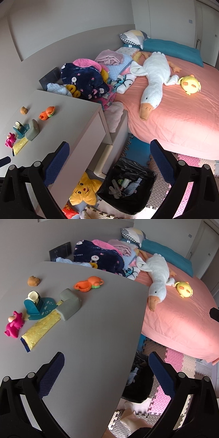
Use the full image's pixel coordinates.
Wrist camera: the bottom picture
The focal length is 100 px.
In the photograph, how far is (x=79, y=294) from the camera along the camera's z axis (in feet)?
0.855

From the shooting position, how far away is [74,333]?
20.8cm

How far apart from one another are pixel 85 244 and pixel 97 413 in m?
0.704

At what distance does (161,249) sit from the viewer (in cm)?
118.8

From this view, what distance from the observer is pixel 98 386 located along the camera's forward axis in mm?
167

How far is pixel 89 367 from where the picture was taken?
0.595ft

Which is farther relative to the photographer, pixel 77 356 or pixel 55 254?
pixel 55 254

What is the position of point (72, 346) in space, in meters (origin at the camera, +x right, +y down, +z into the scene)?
(-0.072, 0.036, 0.195)

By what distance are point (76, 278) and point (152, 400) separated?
1.112 m

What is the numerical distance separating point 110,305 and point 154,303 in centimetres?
51.9

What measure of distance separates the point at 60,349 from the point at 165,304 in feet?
2.574

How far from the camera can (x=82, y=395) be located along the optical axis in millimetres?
154

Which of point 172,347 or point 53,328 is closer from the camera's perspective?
point 53,328

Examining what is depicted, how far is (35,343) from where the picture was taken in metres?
0.178

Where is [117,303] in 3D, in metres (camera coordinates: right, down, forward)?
(0.020, -0.065, 0.264)

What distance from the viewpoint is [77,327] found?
216 millimetres

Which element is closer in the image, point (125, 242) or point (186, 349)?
point (186, 349)
